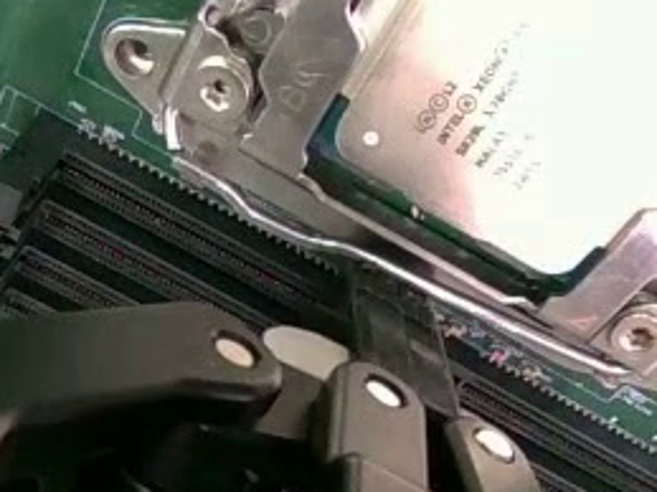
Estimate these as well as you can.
Q1. Estimate depth: the spot at (x=242, y=87). No need to be exact. Write numbers in words.
A1. One hundred thirty-five millimetres.

Q2. Need to know if the point at (x=254, y=16) is further from the camera than the thin metal lever rod at (x=457, y=297). Answer yes or no.
A2. No.

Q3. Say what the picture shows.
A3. It shows a robot hand's dark fingers over the black slots of a green circuit board, next to a processor held in a metal socket.

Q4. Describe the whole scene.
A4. An Intel Xeon processor sits in a metal socket frame on a green circuit board, with a bent metal lever running along the frame's edge. Rows of long black slots lie beside the socket. Dark robotic fingers with light round spots reach in from the bottom of the view.

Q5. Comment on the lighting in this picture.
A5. Bright light glares off the processor's metal top, washing out part of it.

